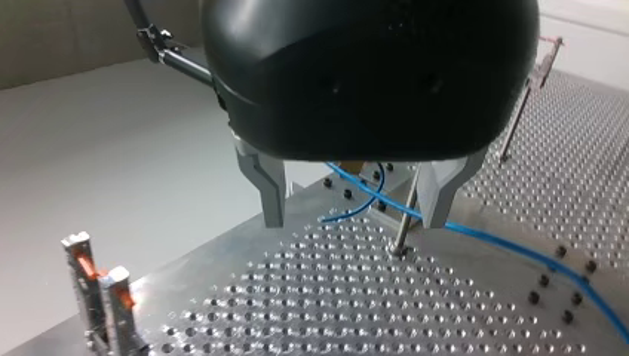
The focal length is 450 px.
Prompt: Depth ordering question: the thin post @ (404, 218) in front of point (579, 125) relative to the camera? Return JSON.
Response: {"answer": true}

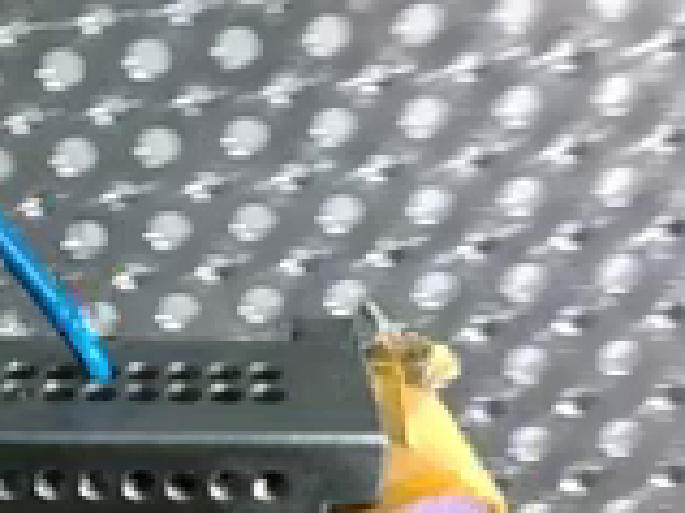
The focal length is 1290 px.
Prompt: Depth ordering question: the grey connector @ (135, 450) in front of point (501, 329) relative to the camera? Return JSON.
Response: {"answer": true}

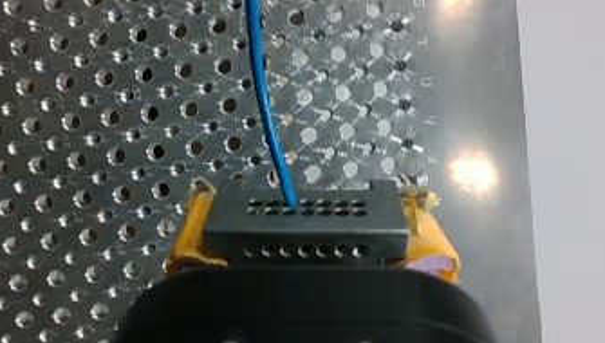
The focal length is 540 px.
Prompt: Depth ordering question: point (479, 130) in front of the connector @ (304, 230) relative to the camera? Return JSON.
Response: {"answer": false}

